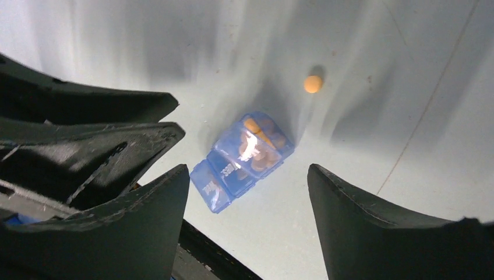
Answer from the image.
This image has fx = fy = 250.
the translucent blue pill box width, estimated:
4.0 cm.
sensor-to-tiny round orange pill seen at (313, 84) distance:
15.0 cm.
the translucent blue pill box depth estimate:
16.1 cm.
